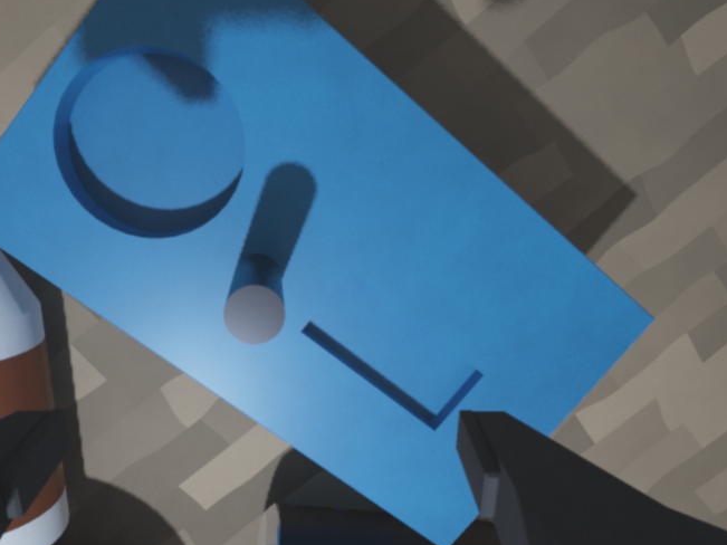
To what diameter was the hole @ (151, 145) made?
55 mm
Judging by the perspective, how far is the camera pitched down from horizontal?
75°
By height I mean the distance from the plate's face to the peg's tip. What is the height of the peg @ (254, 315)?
44 mm
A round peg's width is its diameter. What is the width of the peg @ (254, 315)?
15 mm
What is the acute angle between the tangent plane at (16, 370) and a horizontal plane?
58°
